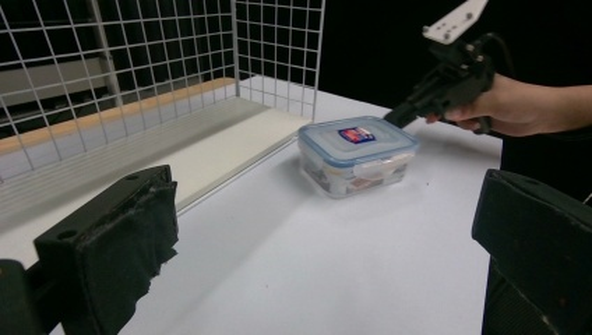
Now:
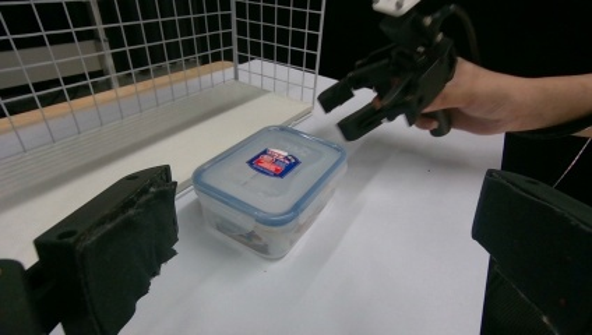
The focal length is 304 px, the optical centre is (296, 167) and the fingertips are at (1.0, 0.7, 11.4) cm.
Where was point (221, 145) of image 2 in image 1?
[222, 162]
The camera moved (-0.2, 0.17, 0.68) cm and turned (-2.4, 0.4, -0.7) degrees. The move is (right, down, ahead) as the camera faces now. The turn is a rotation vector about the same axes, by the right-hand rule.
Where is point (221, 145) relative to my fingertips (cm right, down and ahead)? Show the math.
In image 1: (222, 162)
Lens distortion: small
Corrected for the turn = (222, 162) rotated by (2.4, -0.4, 0.7) degrees = (220, 148)
Shift in y = 148 - 145 = 3 px, too small to triangulate
Depth by eye ≈ 34.3 cm
Right of the camera = (x - centre x) × depth / focal length = (221 - 296) × 34.3 / 304 = -8.5 cm
Down from the camera = (y - centre y) × depth / focal length = (145 - 167) × 34.3 / 304 = -2.5 cm
From the fingertips = (right, down, depth) - fingertips = (-8.5, -2.5, 34.3) - (1.0, 0.7, 11.4) = (-9.5, -3.2, 22.9) cm
Would the fingertips close on that exact spot? no
